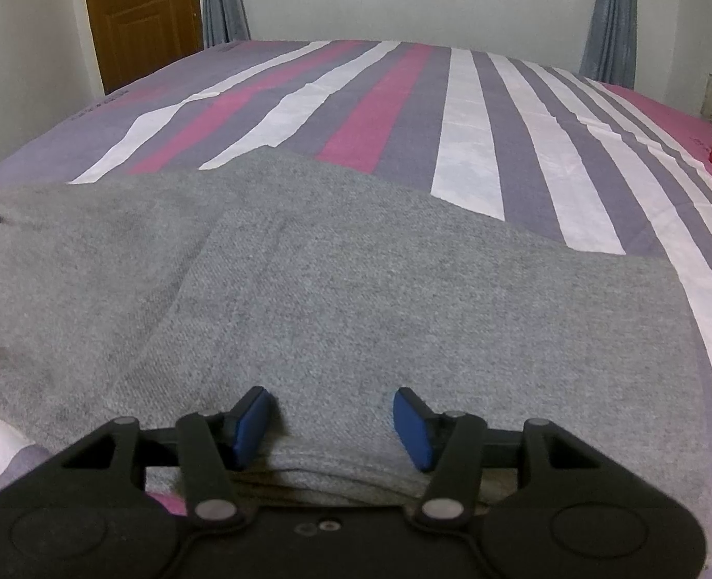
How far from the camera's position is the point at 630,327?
0.174 meters

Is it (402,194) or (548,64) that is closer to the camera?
(402,194)

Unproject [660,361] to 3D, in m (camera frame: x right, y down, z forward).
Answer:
(0.165, 0.035, 0.156)

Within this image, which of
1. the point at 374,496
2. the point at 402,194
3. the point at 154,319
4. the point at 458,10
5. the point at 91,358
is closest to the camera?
the point at 374,496

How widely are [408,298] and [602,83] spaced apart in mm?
1197

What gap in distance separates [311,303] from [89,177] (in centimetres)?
34.4

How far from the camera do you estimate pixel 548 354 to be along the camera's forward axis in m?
0.163

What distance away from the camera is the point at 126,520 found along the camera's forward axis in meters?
0.045

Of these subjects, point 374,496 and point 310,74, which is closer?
point 374,496

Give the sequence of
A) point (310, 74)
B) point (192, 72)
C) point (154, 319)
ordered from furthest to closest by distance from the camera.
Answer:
point (192, 72) → point (310, 74) → point (154, 319)

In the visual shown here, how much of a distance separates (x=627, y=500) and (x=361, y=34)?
1985 millimetres

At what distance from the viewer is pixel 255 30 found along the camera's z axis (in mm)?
1612

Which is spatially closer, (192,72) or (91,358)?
(91,358)

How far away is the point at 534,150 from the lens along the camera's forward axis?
35.8 cm

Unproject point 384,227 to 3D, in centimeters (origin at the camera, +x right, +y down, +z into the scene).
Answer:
(1.7, -3.6, 22.3)

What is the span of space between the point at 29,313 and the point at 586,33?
2127 mm

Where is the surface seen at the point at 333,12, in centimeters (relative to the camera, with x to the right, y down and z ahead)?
(-9.2, -134.9, 150.8)

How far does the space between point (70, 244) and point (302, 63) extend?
65.4cm

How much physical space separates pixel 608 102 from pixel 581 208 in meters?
0.631

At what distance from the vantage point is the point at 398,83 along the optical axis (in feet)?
1.764

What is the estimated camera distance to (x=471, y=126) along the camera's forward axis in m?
0.393

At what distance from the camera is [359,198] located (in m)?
0.244

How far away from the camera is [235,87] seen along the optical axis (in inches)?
21.75
